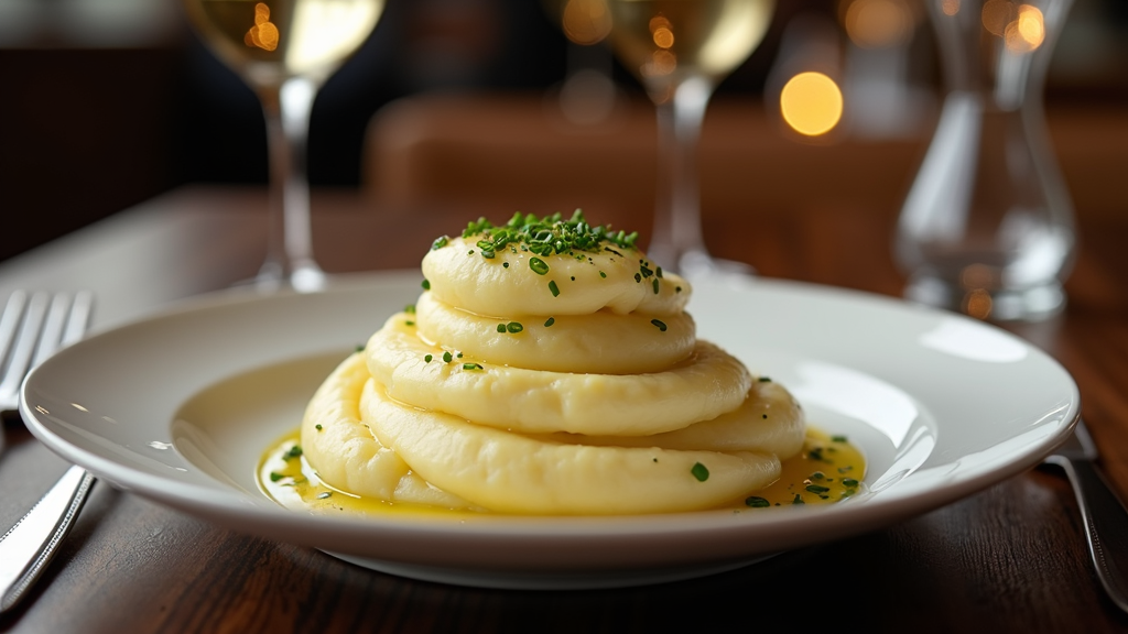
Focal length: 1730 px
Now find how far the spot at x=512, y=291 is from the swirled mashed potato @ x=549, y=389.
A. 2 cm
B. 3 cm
B. 3 cm
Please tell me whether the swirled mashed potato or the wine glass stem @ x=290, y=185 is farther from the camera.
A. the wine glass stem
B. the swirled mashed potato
A. the wine glass stem
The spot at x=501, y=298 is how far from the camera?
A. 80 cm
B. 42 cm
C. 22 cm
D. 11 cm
B. 42 cm
